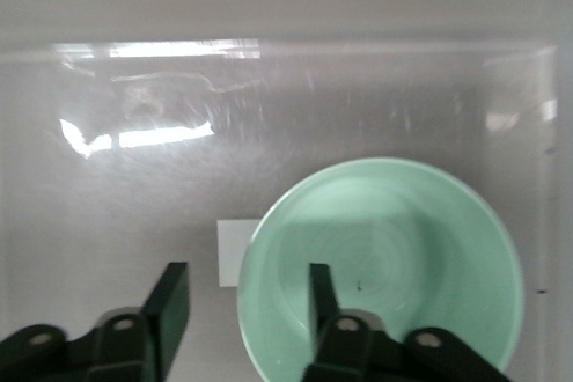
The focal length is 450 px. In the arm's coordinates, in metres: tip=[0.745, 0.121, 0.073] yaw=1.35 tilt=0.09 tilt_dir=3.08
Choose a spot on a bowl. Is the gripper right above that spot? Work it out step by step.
Bowl: pixel (410, 258)
Spot straight below the gripper: (254, 268)
Gap right in the picture ~ 0.081 m
Gap up in the picture ~ -0.003 m
Picture right, in the arm's axes = (cos(yaw), sin(yaw)) = (cos(1.35), sin(1.35)) = (0.219, 0.976)
Picture up, in the arm's axes = (-sin(yaw), cos(yaw)) = (-0.976, 0.219)
Move = gap right * picture right + gap up * picture up = 0.081 * (0.219, 0.976) + (-0.003) * (-0.976, 0.219) = (0.021, 0.078) m
Goal = tip + move = (0.745, 0.121) + (0.021, 0.078) = (0.766, 0.199) m
Distance to move = sqrt(0.021**2 + 0.078**2) = 0.081 m
Lined up (within 0.02 m)? 0.081 >= 0.02, so no
